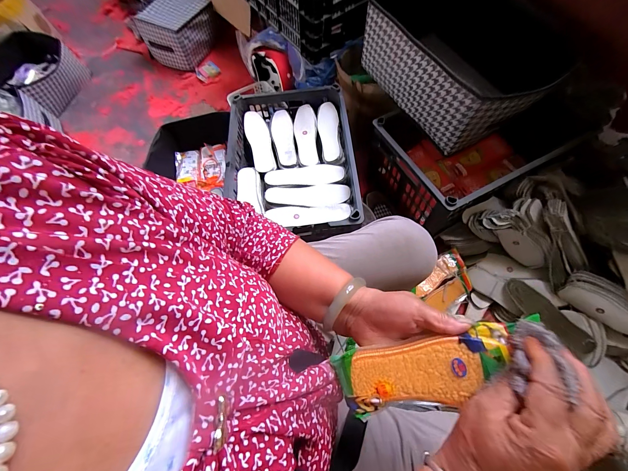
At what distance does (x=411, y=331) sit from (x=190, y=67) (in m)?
1.686

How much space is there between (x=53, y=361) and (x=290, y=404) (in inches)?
6.77

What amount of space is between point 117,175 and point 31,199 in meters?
0.051

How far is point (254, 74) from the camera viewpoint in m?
1.252

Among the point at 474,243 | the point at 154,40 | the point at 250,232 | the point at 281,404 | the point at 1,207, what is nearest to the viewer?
the point at 1,207

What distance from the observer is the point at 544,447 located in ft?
0.608

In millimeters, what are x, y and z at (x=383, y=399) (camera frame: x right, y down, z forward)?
(71, 167, 274)

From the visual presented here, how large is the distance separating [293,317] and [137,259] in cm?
19.6

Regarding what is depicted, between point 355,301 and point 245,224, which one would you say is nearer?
point 355,301

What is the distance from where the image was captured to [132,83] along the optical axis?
4.693ft

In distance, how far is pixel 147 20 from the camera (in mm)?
1366

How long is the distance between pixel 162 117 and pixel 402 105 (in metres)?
1.183

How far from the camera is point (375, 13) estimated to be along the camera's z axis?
2.181ft

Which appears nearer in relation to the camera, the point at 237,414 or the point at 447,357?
the point at 237,414

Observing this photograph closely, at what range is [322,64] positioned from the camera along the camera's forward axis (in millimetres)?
902

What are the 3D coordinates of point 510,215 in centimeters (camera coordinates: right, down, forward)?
(49.1, -5.0, 66.7)

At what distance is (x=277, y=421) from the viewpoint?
21.8cm

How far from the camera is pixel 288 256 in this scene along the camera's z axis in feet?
1.076

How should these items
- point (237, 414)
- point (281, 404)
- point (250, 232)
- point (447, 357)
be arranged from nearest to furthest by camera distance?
point (237, 414), point (281, 404), point (447, 357), point (250, 232)

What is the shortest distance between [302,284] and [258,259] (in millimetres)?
62

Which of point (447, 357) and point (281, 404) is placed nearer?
point (281, 404)

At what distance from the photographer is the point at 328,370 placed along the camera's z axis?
289 millimetres

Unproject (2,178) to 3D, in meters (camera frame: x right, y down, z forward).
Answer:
(-0.168, -0.031, 0.144)
